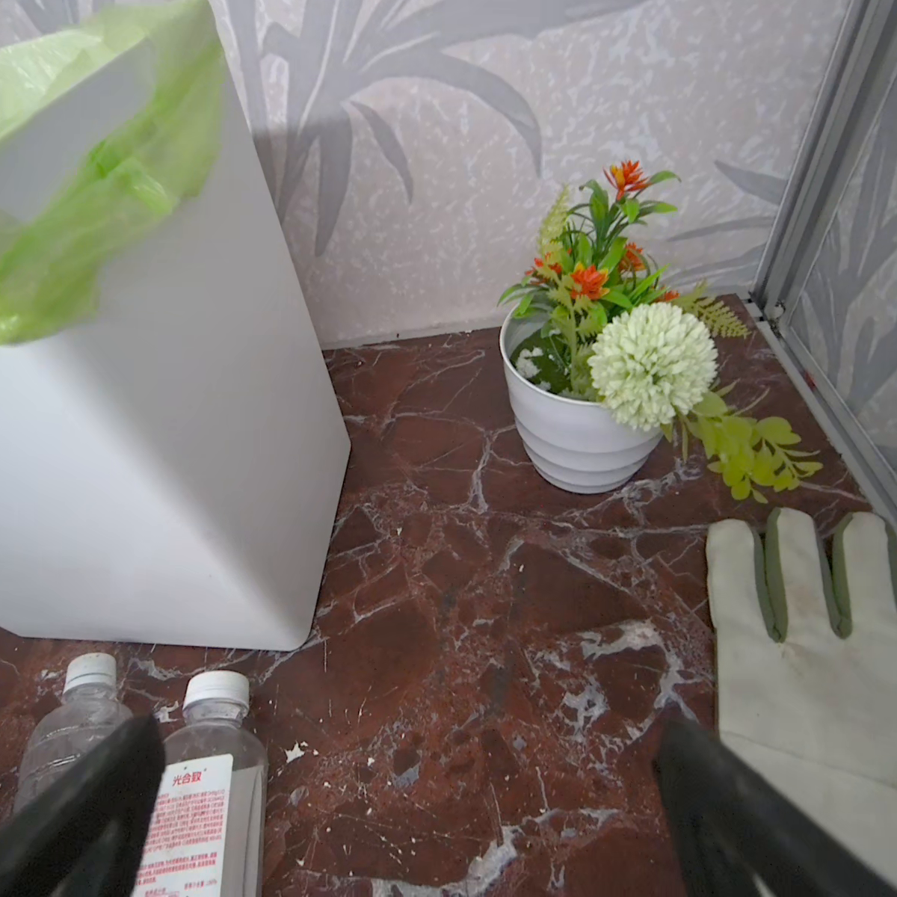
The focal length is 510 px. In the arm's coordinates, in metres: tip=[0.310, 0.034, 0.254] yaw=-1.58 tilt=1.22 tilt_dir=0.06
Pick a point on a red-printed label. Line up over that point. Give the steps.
Red-printed label: at (184, 798)
Where the gripper would land: (489, 877)
Gap right in the picture ~ -0.161 m
Gap up in the picture ~ 0.034 m
Picture right, in the arm's axes = (cos(yaw), sin(yaw)) = (cos(-1.58), sin(-1.58)) = (-0.009, -1.000)
Picture up, in the arm's axes = (-sin(yaw), cos(yaw)) = (1.000, -0.009)
Move = gap right * picture right + gap up * picture up = -0.161 * (-0.009, -1.000) + 0.034 * (1.000, -0.009) = (0.035, 0.161) m
New position = tip + move = (0.310, 0.034) + (0.035, 0.161) = (0.345, 0.195) m
Length of the move = sqrt(0.035**2 + 0.161**2) = 0.165 m
Already lined up (within 0.02 m)? 0.165 >= 0.02, so no
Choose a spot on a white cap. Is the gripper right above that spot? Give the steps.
White cap: at (219, 683)
Where the gripper would land: (489, 877)
Gap right in the picture ~ -0.160 m
Gap up in the picture ~ 0.096 m
Picture right, in the arm's axes = (cos(yaw), sin(yaw)) = (cos(-1.58), sin(-1.58)) = (-0.009, -1.000)
Picture up, in the arm's axes = (-sin(yaw), cos(yaw)) = (1.000, -0.009)
Move = gap right * picture right + gap up * picture up = -0.160 * (-0.009, -1.000) + 0.096 * (1.000, -0.009) = (0.097, 0.159) m
New position = tip + move = (0.310, 0.034) + (0.097, 0.159) = (0.407, 0.193) m
Length of the move = sqrt(0.097**2 + 0.159**2) = 0.186 m
Lined up (within 0.02 m)? 0.186 >= 0.02, so no
